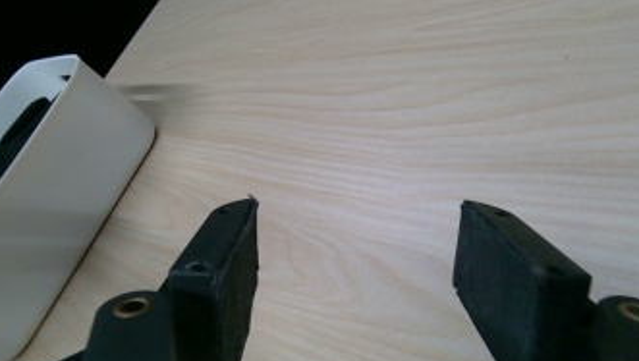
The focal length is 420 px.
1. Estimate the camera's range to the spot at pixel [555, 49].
It's roughly 22.8 centimetres from the lens.
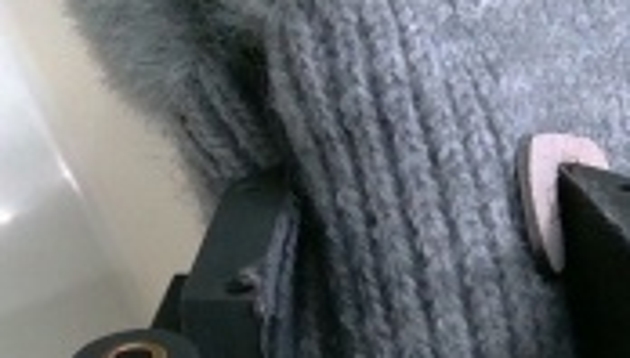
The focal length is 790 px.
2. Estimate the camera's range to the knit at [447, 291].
It's roughly 8.7 centimetres from the lens.
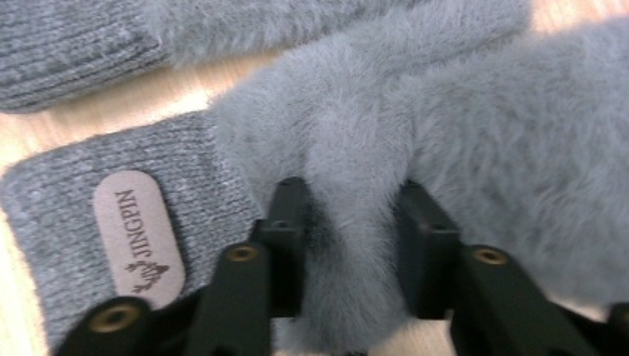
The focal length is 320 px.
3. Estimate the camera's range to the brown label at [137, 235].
It's roughly 11.8 centimetres from the lens.
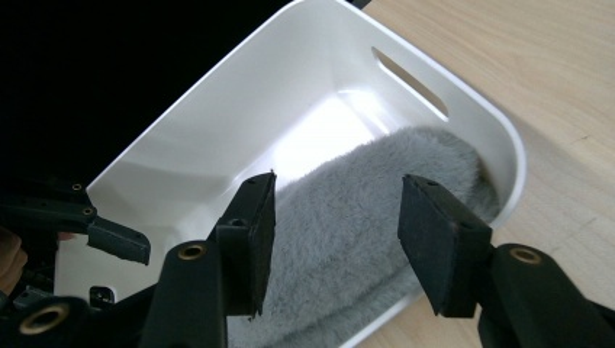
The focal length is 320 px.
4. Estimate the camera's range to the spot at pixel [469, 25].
It's roughly 26.2 centimetres from the lens.
